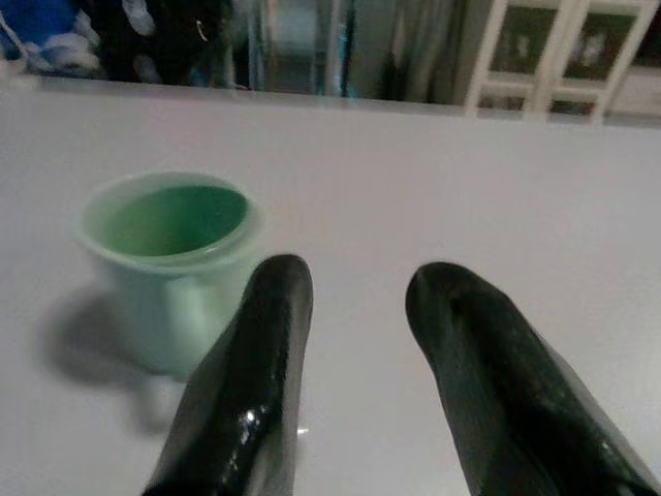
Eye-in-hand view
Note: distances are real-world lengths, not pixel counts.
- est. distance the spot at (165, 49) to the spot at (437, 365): 39.3 inches
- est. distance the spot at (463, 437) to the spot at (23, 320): 9.2 inches
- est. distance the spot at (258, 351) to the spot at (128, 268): 5.1 inches
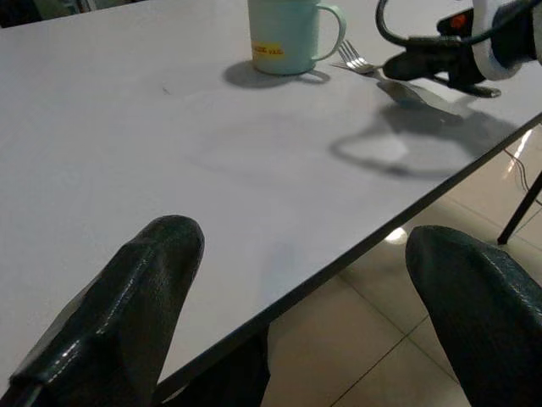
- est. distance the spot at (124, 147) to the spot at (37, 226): 3.5 inches
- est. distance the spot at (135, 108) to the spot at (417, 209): 10.4 inches
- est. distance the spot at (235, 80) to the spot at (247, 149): 5.0 inches
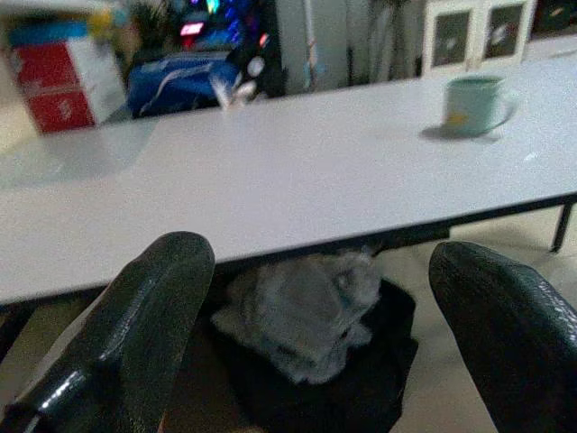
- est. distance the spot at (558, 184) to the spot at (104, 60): 42.1 inches
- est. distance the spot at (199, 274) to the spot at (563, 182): 17.7 inches
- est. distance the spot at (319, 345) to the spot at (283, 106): 21.3 inches
